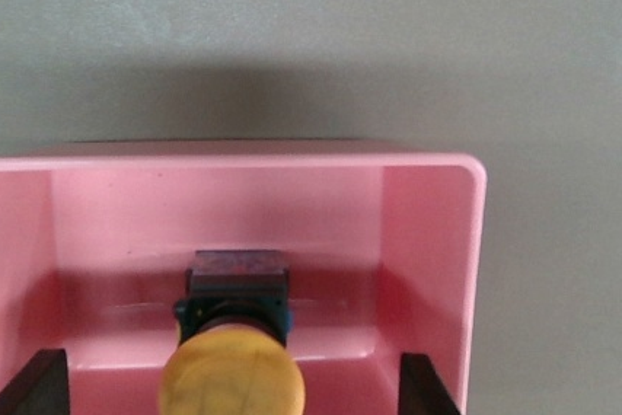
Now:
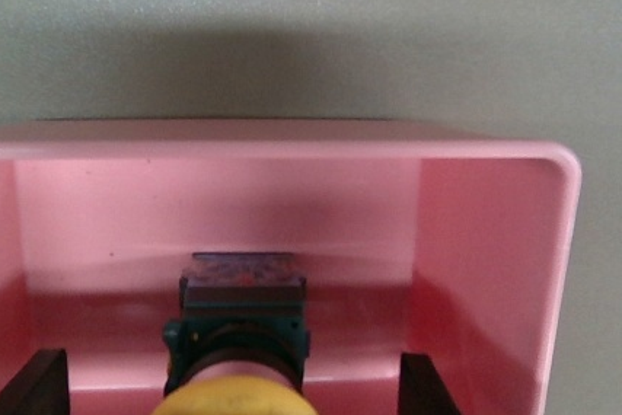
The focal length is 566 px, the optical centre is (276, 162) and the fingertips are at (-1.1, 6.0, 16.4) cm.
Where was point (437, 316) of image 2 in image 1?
[397, 298]
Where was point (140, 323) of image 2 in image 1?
[153, 308]
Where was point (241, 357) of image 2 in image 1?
[235, 321]
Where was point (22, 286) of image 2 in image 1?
[55, 278]
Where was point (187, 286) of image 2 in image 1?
[192, 275]
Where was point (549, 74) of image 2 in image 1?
[487, 101]
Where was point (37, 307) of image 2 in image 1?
[68, 296]
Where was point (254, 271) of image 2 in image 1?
[246, 264]
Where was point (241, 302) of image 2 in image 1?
[235, 285]
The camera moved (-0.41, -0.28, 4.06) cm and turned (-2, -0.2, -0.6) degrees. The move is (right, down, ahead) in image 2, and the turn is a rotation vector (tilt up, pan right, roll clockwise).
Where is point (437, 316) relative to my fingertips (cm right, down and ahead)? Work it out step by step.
In image 1: (397, 298)
Lens distortion: small
With the camera's turn undone = (397, 298) rotated by (2, 0.2, 0.6) degrees = (397, 279)
Parallax in x = 397 − 437 = -40 px
Pixels from centre = 397 − 276 = 121 px
Depth = (focal length × move right − pixels from centre × move ahead) ÷ parallax = (566 × (-0.41) − 121 × 4.06) ÷ (-40) = (-232.06 − 491.26) ÷ (-40) = -723.32 ÷ (-40) = 18.1 cm
Right of the camera = (x − centre x) × depth ÷ focal length = (437 − 276) × 18.1 ÷ 566 = 5.1 cm
Down from the camera = (y − centre y) × depth ÷ focal length = (316 − 162) × 18.1 ÷ 566 = 4.9 cm
Offset = (right, down, depth) − fingertips = (5.1, 4.9, 18.1) − (-1.1, 6.0, 16.4) = (6.2, -1.1, 1.7) cm
If I closed now, would that point be between the fingertips? no
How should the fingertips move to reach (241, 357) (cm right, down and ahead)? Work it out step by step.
In image 1: (235, 321)
Lens distortion: small
With the camera's turn undone = (235, 321) rotated by (2, 0.2, 0.6) degrees = (236, 299)
Parallax in y = 299 − 357 = -58 px
Pixels from centre = 299 − 162 = 137 px
Depth = (focal length × move down − pixels from centre × move ahead) ÷ parallax = (566 × (-0.28) − 137 × 4.06) ÷ (-58) = (-158.48 − 556.22) ÷ (-58) = -714.7 ÷ (-58) = 12.3 cm
Right of the camera = (x − centre x) × depth ÷ focal length = (241 − 276) × 12.3 ÷ 566 = -0.8 cm
Down from the camera = (y − centre y) × depth ÷ focal length = (357 − 162) × 12.3 ÷ 566 = 4.2 cm
Offset = (right, down, depth) − fingertips = (-0.8, 4.2, 12.3) − (-1.1, 6.0, 16.4) = (0.3, -1.8, -4.1) cm
If I closed now, would that point be between the fingertips? no
